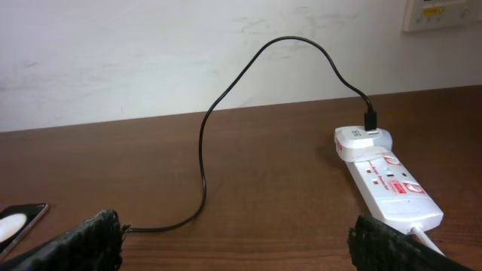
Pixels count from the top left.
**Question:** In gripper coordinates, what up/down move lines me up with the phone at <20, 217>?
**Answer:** Down 19 centimetres.

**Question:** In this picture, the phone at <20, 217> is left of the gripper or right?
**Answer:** Left.

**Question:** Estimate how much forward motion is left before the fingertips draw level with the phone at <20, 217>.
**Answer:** 20 centimetres.

